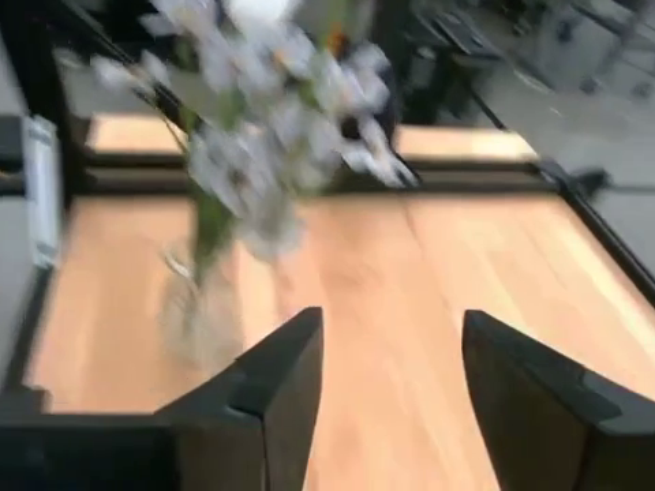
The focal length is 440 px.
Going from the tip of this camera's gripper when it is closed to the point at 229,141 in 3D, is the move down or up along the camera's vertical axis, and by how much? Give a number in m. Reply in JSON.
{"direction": "up", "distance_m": 0.073}

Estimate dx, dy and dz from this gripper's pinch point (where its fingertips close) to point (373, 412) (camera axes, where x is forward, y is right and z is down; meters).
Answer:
(0.304, 0.026, 0.138)

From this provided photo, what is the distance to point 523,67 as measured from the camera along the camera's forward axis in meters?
3.36

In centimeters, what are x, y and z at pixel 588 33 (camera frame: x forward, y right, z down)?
(405.2, 250.0, -202.9)

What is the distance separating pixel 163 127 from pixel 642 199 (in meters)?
2.58

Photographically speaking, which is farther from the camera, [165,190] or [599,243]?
[599,243]

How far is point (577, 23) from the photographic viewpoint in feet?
12.47

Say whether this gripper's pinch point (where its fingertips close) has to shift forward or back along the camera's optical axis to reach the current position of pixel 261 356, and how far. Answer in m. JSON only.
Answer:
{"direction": "back", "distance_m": 0.032}

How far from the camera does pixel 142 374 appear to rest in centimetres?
40.8

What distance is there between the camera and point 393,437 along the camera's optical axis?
399mm

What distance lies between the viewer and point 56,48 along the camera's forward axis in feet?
1.40

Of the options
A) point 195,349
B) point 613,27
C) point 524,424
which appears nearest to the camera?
point 524,424

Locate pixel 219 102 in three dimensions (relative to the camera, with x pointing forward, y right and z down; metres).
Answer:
(0.226, -0.054, -0.072)

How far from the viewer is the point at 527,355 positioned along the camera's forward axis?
3.04 inches

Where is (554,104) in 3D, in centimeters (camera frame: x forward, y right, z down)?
(299.6, 159.6, -99.1)

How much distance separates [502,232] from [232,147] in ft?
1.63

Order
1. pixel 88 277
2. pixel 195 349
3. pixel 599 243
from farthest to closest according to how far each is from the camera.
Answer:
pixel 599 243 → pixel 88 277 → pixel 195 349

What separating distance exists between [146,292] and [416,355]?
290 millimetres

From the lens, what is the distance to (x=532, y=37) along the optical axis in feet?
12.05

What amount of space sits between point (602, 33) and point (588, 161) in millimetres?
2381

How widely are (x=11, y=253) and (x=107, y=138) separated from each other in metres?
0.21

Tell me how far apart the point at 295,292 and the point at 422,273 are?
162mm

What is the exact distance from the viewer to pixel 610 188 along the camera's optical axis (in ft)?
7.68

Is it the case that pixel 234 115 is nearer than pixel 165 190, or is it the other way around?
pixel 234 115

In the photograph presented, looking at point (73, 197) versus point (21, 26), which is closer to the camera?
point (21, 26)

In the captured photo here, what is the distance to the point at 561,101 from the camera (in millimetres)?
3047

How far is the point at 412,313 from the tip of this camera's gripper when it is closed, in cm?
40.4
